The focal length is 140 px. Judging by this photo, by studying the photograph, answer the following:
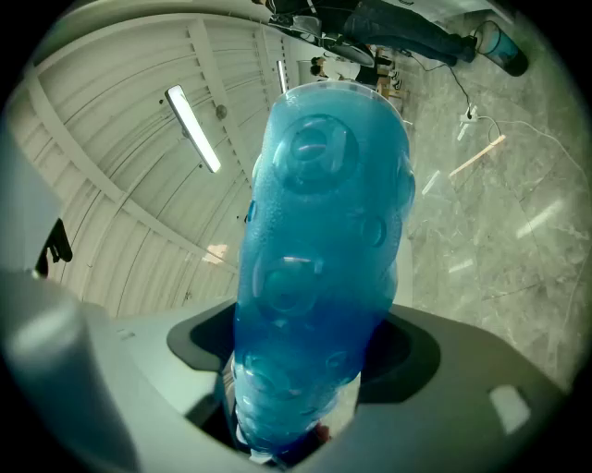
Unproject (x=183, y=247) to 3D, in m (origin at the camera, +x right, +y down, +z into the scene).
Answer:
(-2.093, 0.274, 2.185)

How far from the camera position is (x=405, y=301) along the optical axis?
2.872 ft

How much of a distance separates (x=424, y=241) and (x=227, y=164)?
363.5 cm

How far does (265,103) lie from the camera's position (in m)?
2.667

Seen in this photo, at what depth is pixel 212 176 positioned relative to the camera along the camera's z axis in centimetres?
251.5

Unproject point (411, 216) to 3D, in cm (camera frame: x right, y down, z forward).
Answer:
(102.8, -14.2, 105.1)

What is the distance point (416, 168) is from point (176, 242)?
346.4 cm

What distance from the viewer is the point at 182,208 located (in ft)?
6.590

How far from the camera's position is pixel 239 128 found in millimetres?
2767

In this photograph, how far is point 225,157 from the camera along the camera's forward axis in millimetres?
2708

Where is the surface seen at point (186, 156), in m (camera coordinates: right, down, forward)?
(-1.743, -1.203, 1.722)

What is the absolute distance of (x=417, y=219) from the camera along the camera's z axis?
0.961 meters

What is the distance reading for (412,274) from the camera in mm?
897

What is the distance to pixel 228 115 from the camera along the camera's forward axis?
2.267 meters
